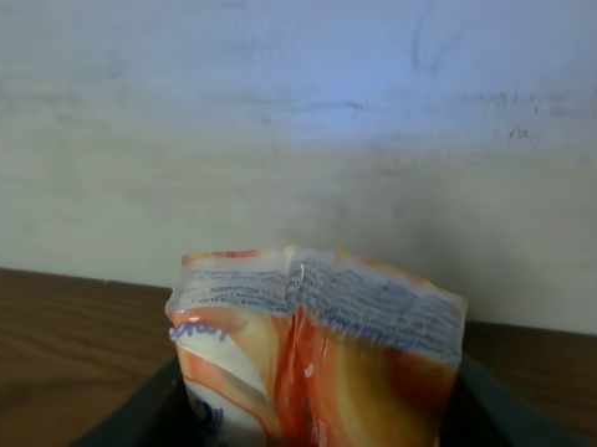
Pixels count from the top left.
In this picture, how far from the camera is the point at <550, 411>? About 7.8 inches from the camera.
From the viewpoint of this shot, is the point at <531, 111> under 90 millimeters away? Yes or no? No
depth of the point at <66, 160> The depth is 8.8 inches.
